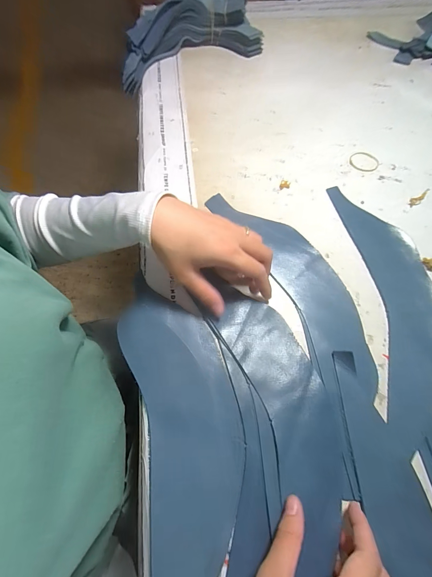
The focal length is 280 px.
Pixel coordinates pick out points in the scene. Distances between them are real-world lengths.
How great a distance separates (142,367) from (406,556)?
0.896 ft

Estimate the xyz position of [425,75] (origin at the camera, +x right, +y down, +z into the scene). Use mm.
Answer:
(355, -362, 479)

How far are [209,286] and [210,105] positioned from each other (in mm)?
323

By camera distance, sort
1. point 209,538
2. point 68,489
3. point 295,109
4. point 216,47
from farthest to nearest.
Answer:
point 216,47 > point 295,109 > point 209,538 > point 68,489

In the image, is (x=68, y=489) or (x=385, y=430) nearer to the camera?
(x=68, y=489)

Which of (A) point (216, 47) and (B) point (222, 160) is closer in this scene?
(B) point (222, 160)

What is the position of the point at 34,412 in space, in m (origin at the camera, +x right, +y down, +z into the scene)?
(-0.106, 0.072, 0.165)

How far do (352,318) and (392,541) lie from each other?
0.190 meters

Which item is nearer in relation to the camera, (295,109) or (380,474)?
(380,474)

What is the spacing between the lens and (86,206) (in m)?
0.277

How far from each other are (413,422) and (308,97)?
47.1 centimetres

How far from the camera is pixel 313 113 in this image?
43.5cm

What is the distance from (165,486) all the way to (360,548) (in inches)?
5.94

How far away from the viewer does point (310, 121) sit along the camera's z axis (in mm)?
428

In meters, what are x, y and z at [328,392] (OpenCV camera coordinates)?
(0.108, 0.100, 0.271)

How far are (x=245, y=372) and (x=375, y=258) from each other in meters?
0.206

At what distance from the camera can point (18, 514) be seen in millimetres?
141

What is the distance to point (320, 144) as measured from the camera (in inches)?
16.02

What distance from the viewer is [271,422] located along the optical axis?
258mm

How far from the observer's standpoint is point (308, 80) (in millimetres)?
472

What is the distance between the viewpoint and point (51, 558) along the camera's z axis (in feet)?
0.490

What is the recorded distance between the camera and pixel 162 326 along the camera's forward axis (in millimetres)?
288

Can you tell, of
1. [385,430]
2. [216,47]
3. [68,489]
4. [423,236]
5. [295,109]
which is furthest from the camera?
[216,47]
